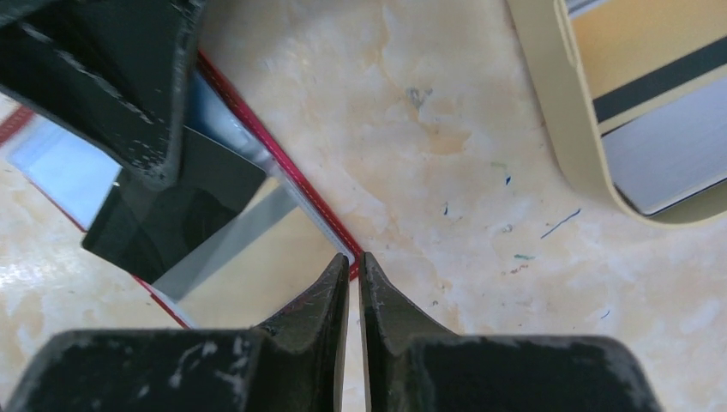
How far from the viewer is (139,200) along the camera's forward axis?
0.176 meters

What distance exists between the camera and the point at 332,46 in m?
0.165

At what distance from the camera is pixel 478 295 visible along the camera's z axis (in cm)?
20.5

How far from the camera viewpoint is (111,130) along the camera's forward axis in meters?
0.139

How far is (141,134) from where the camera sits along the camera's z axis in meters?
0.143

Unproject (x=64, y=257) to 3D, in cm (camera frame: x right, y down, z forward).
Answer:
(-15.5, 2.5, 18.9)

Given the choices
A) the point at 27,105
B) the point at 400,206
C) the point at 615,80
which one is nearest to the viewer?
the point at 27,105

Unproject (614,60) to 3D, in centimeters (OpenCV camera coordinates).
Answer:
(9.8, -5.8, 14.3)

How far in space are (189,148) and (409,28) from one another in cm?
11.3

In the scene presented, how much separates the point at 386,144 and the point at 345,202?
35 millimetres

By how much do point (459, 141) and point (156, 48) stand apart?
131mm

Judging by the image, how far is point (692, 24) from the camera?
5.48 inches

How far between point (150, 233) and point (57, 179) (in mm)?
50

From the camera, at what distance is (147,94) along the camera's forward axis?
0.132 m

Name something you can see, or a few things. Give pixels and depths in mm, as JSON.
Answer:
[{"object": "grey card", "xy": [669, 154], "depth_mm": 149}, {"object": "yellow card", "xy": [634, 51], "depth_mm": 142}]

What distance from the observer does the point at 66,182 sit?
17.8 centimetres

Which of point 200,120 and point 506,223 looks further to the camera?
point 506,223

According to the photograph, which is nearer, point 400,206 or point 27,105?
point 27,105
